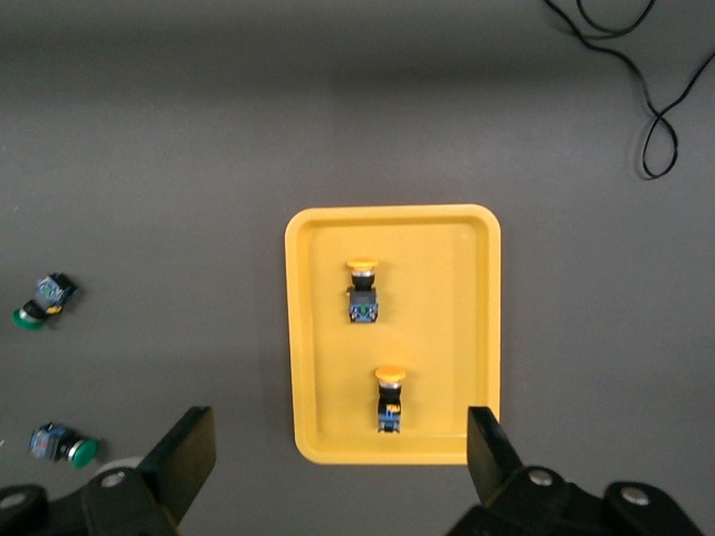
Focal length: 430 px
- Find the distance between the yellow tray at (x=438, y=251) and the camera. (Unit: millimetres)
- 559 millimetres
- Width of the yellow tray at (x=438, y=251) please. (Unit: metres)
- 0.262 metres
